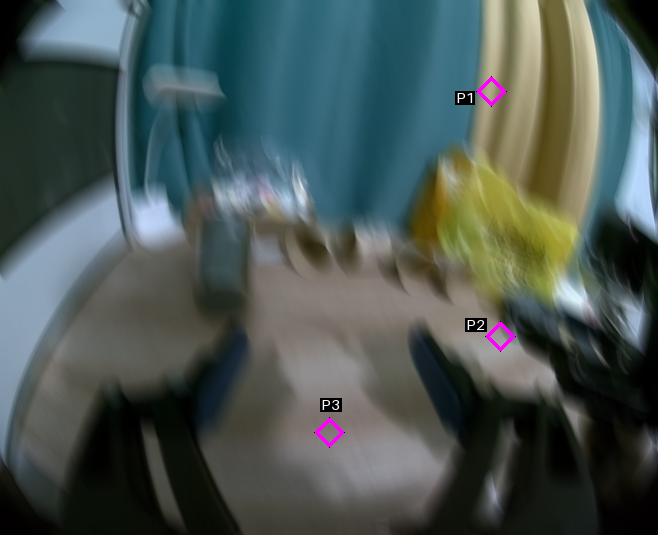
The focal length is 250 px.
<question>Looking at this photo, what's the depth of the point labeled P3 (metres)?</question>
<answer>about 0.197 m</answer>
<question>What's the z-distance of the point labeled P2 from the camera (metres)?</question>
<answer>about 0.341 m</answer>
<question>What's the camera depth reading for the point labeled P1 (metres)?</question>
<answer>about 0.453 m</answer>
